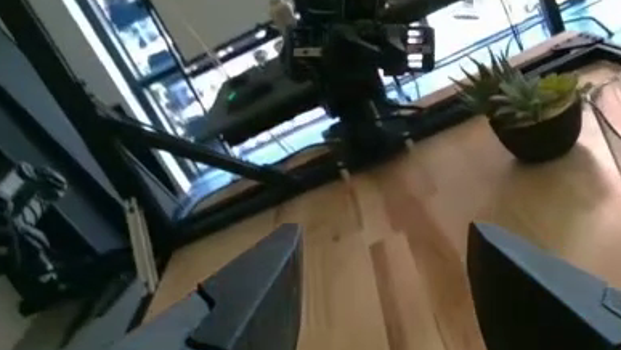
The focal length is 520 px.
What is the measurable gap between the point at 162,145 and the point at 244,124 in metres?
0.37

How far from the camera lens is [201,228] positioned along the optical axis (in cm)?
86.3

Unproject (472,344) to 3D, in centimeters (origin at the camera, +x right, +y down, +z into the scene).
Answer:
(12.9, 13.4, 40.8)

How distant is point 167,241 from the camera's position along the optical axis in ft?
2.84

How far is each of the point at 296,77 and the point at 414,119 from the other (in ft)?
0.92

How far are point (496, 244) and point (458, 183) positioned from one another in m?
0.56

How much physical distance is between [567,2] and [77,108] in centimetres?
340.1

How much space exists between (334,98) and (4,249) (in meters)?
0.50

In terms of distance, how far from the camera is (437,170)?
0.68 metres

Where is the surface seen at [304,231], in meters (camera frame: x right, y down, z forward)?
(-0.007, 0.076, 0.701)

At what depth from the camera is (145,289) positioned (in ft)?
2.54

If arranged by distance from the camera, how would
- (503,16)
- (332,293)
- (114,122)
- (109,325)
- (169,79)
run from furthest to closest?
(169,79)
(503,16)
(114,122)
(109,325)
(332,293)

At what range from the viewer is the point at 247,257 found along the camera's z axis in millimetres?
86

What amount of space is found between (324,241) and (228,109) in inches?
26.02

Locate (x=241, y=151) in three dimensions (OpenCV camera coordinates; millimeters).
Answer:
(-149, -52, 1151)

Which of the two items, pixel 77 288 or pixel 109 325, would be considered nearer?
pixel 109 325

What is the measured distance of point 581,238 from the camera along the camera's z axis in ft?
1.47

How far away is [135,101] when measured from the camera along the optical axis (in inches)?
127.07

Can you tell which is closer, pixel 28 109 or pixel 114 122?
pixel 114 122

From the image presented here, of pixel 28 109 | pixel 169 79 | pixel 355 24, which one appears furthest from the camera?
pixel 169 79

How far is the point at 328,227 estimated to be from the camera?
2.245 feet

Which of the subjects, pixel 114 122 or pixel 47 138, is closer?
pixel 114 122

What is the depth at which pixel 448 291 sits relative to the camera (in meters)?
0.47
